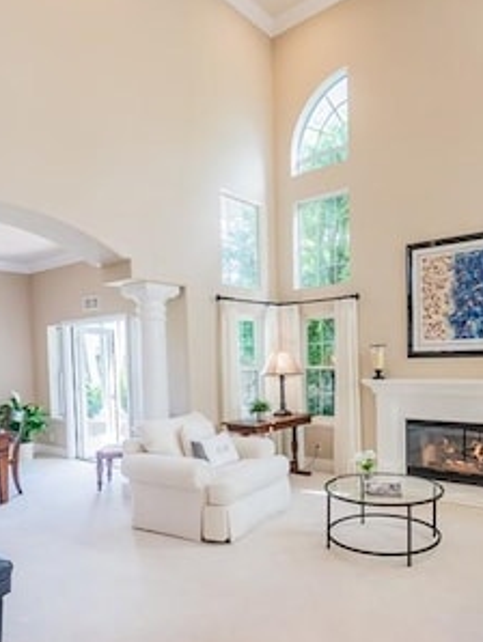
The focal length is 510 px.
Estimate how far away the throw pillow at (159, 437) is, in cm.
432.0
